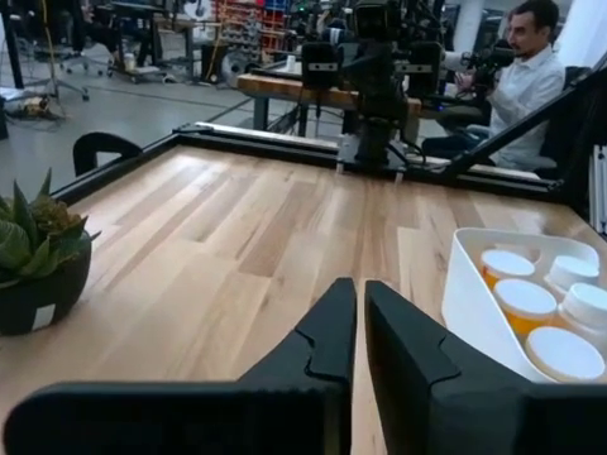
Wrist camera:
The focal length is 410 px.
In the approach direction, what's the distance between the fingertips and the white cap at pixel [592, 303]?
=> Estimated 17.7 cm.
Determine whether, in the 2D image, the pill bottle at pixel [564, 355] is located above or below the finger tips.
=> The pill bottle at pixel [564, 355] appears below the finger tips in the 2D image.
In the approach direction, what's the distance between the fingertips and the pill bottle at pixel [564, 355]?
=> Estimated 12.6 cm.
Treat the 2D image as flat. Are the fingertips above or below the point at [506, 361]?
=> The fingertips appear above the point at [506, 361] in the 2D image.
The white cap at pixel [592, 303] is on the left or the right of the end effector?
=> I'm going with right.
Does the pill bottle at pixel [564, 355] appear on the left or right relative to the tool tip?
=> My answer: right.
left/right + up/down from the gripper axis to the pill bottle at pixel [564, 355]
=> It's 14.5 cm right and 11.3 cm down.
